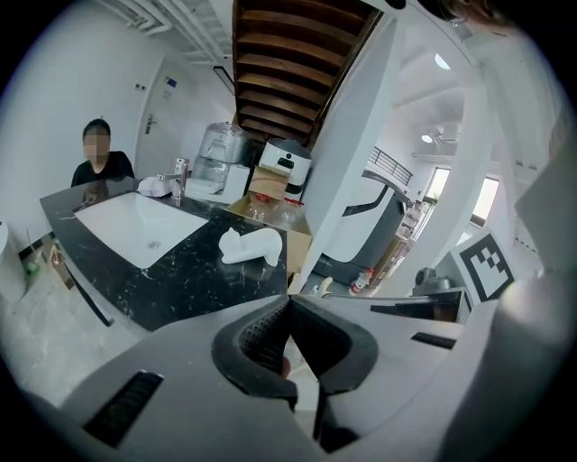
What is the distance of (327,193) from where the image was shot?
88.9 cm

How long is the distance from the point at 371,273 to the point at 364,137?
115.7 centimetres

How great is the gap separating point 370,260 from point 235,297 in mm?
1333

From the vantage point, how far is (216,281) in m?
0.248

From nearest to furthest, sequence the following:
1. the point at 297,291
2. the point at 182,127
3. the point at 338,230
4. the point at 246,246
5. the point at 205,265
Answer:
the point at 205,265, the point at 246,246, the point at 297,291, the point at 338,230, the point at 182,127

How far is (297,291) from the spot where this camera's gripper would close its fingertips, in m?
0.893

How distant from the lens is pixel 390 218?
105.4 centimetres

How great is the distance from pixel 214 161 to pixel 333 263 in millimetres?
1670

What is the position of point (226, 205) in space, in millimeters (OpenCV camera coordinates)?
(-553, -215, 1152)

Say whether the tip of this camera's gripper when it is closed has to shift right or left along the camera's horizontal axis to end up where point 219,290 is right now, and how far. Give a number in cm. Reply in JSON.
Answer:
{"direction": "left", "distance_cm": 14.1}

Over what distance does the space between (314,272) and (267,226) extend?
906 millimetres

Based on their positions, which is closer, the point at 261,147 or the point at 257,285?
the point at 257,285

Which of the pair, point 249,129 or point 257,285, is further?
point 249,129

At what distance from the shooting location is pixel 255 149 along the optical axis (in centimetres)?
175.4

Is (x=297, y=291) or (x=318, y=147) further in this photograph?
(x=318, y=147)

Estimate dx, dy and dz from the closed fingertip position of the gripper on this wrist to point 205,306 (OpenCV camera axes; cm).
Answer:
(-15.1, 7.9, 8.5)

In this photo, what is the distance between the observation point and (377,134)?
0.595 m

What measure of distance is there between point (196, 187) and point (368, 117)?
1383 mm

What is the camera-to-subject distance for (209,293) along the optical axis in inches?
8.63

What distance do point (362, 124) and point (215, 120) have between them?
3.767 metres

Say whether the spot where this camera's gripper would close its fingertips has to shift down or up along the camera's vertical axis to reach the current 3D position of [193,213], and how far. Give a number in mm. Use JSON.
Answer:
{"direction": "up", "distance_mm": 113}

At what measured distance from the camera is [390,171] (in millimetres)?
5784

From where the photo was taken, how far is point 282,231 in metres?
0.583

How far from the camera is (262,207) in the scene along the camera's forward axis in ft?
3.724

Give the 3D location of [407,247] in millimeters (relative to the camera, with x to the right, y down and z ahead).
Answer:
(1327, 205, 1231)

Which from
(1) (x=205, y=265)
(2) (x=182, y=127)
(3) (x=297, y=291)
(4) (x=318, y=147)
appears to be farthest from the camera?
(2) (x=182, y=127)

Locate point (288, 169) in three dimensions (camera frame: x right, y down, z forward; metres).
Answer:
(-0.006, -0.603, 1.305)
